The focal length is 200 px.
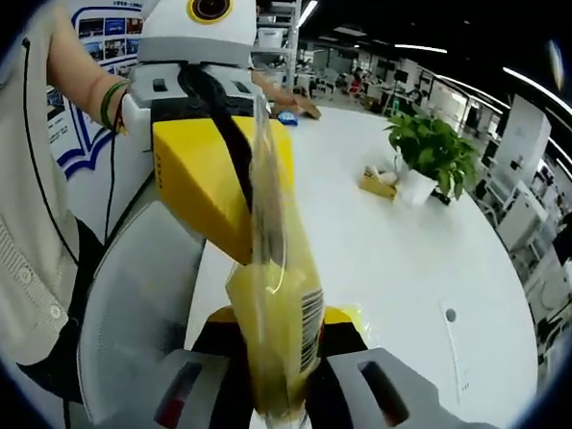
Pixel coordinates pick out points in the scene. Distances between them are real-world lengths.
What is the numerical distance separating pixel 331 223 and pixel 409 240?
0.245 meters

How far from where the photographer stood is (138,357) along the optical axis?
217 millimetres

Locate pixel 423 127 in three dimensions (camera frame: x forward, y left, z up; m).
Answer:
(0.475, -0.423, 0.265)

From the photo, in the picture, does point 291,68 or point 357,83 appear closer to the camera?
point 291,68

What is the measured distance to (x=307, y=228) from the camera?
0.525 metres

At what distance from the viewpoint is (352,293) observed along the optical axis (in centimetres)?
39.5

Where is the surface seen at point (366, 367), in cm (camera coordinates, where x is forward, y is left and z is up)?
(5.0, -2.8, -5.1)

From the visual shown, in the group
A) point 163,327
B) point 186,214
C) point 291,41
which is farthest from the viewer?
point 291,41

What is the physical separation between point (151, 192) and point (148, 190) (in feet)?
0.213

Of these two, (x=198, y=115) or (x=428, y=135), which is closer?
(x=198, y=115)

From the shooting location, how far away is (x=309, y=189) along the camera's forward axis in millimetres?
646

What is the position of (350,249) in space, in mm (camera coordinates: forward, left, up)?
(482, -160, -87)

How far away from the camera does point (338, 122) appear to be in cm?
123.5

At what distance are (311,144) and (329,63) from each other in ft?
18.532

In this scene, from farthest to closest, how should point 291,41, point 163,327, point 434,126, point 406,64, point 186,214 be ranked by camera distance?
1. point 406,64
2. point 291,41
3. point 434,126
4. point 163,327
5. point 186,214

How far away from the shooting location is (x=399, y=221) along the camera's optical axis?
22.36 inches

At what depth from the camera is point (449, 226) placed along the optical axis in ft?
1.876

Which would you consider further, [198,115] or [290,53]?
[290,53]

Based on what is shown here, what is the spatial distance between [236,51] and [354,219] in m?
0.529

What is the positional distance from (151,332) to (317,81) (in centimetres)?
616.7

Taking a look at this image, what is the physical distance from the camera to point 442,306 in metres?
0.357

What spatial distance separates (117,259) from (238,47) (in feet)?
1.144

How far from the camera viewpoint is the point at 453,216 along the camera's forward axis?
0.615 metres
